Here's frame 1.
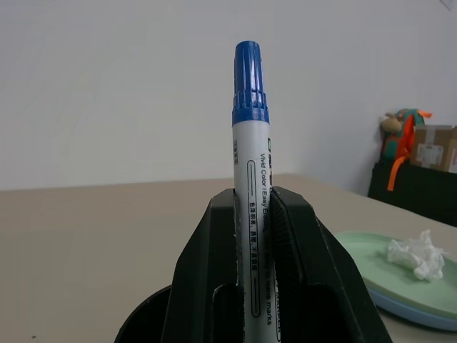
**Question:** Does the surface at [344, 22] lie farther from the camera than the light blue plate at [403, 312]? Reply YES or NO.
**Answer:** YES

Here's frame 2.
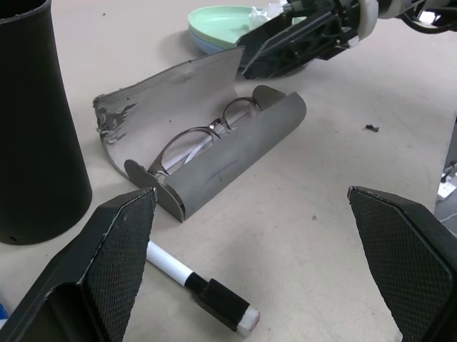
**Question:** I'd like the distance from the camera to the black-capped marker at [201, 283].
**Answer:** 5.7 in

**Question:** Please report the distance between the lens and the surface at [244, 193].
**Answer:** 8.2 in

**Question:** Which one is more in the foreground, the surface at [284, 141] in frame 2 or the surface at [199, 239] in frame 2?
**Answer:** The surface at [199, 239] in frame 2

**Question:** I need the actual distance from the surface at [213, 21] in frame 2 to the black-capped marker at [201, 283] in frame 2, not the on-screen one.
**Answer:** 16.5 in

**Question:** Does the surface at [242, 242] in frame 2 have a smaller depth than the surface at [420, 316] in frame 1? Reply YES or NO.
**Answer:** YES

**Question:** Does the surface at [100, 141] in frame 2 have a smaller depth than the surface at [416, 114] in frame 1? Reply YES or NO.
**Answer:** YES

